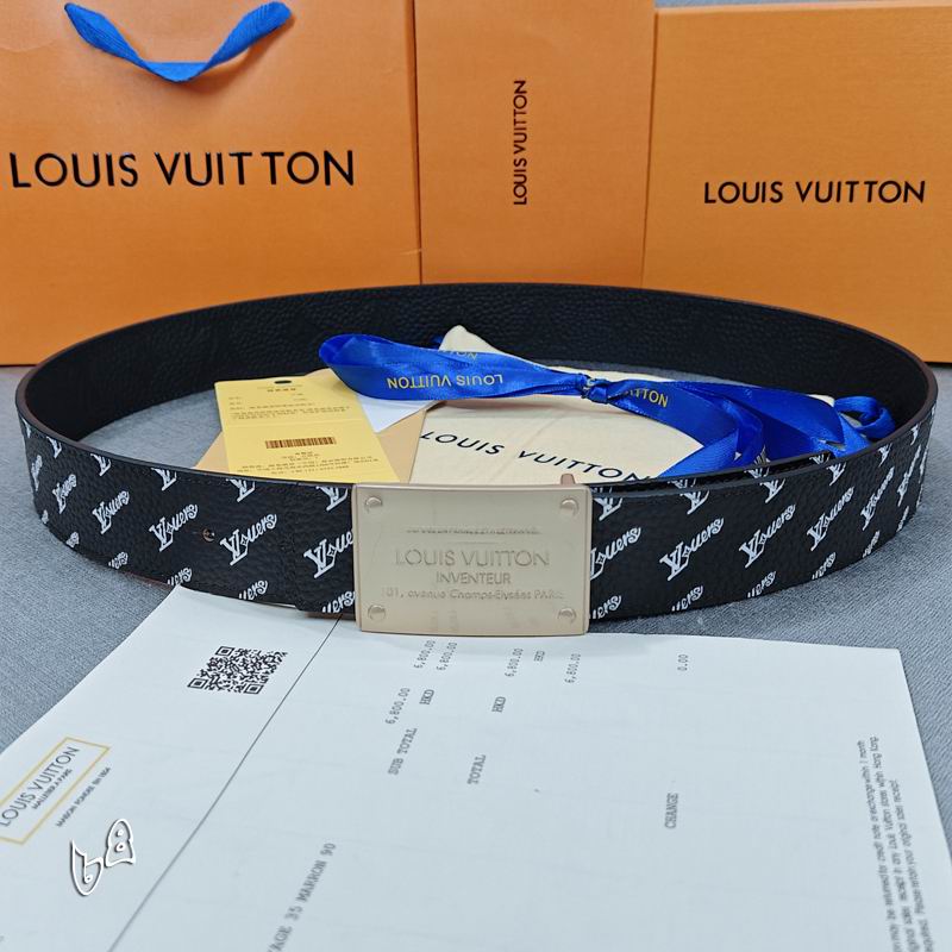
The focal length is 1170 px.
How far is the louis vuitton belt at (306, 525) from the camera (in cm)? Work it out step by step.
Opposite edges: (17, 426), (929, 449)
True span ≈ 36.0 cm
Span in the image = √((929 − 17)² + (449 − 426)²) = 912 px
Distance from the camera = focal length × true span ÷ span in the image = 1170 × 36.0 ÷ 912 = 46.2 cm
